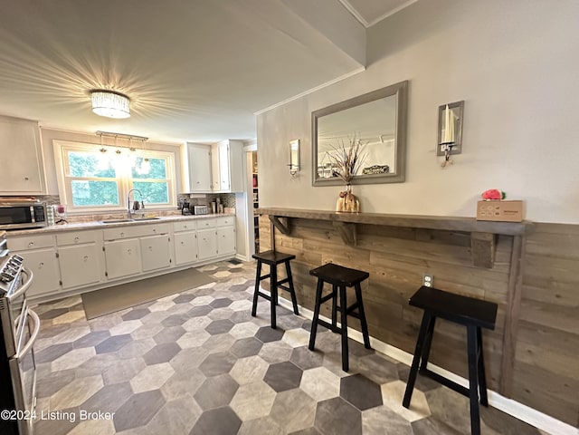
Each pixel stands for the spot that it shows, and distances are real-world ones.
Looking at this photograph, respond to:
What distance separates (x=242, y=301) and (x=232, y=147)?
2.78 m

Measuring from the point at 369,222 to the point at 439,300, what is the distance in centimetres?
63

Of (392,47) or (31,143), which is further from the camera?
(31,143)

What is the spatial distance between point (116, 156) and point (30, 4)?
3188 mm

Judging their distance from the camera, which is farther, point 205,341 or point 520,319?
point 205,341

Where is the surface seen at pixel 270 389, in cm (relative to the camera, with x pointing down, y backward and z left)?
(117, -164, 13)

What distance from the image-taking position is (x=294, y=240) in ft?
8.64

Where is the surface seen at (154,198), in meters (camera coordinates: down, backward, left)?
(-0.35, -4.49, 2.54)

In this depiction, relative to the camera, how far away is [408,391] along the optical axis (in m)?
1.46

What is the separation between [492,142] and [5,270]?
9.36 feet

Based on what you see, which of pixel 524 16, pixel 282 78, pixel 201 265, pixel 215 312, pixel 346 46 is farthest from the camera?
pixel 201 265

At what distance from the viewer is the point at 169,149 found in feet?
15.1

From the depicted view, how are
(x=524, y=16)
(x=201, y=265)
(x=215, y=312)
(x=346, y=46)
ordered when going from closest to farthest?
(x=524, y=16) → (x=346, y=46) → (x=215, y=312) → (x=201, y=265)

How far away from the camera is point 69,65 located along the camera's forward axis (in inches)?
70.6

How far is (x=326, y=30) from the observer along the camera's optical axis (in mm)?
1515

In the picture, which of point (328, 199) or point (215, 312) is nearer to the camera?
point (328, 199)

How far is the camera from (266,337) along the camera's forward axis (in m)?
2.21

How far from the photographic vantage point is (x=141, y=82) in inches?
81.9

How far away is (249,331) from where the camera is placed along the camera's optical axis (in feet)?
7.63

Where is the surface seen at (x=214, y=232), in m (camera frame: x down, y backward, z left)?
(0.28, -4.52, 1.41)

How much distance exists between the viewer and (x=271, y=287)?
241 centimetres

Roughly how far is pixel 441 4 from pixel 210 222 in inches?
161

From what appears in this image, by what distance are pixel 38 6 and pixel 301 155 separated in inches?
76.6
